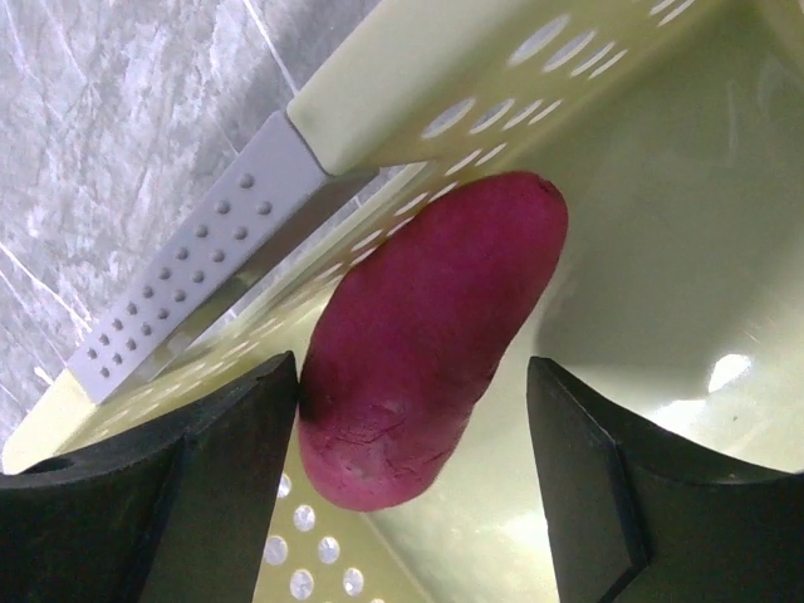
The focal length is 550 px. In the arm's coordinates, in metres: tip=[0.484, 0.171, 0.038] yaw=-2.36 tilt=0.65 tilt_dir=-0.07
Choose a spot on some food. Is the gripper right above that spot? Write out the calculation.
Food: at (434, 302)
Spot straight below the gripper: (413, 367)
Offset right in the image ≈ 0.015 m
Offset up in the image ≈ 0.028 m
Image right, in the arm's axes = (cos(yaw), sin(yaw)) = (cos(-2.36), sin(-2.36)) = (-0.710, -0.704)
Image up, in the arm's axes = (-sin(yaw), cos(yaw)) = (0.704, -0.710)
Move = offset right × image right + offset up × image up = 0.015 × (-0.710, -0.704) + 0.028 × (0.704, -0.710) = (0.009, -0.030) m
Target = tip + move = (0.484, 0.171) + (0.009, -0.030) = (0.493, 0.141) m
Length of the move = √(0.009² + (-0.030)²) = 0.031 m
Lined up (within 0.02 m)? 0.031 ≥ 0.02, so no
